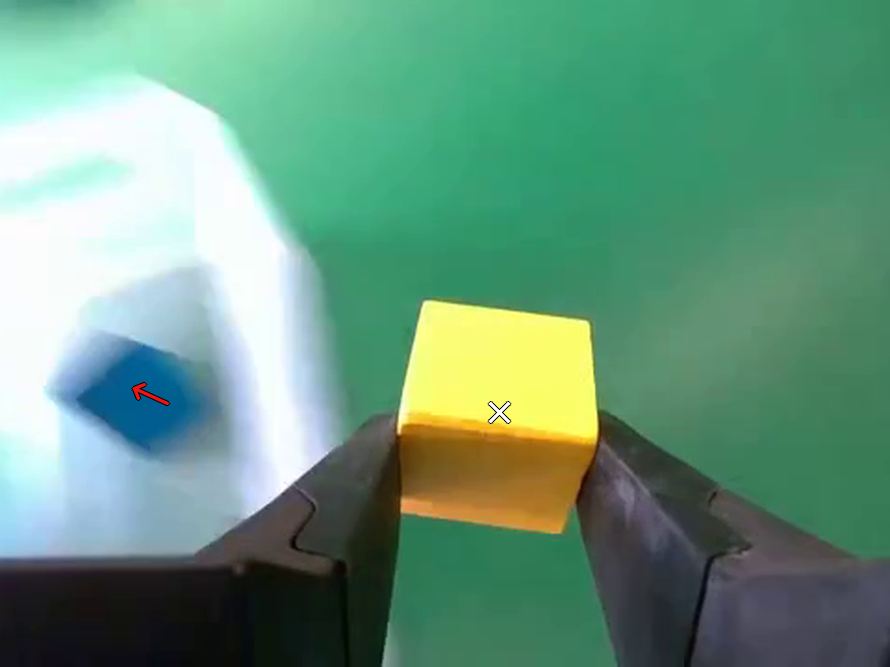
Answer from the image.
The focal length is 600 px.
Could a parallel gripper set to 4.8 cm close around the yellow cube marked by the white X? yes
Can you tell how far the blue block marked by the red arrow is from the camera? I'd estimate 21.8 cm.
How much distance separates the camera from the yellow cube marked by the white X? About 8.9 cm from the camera.
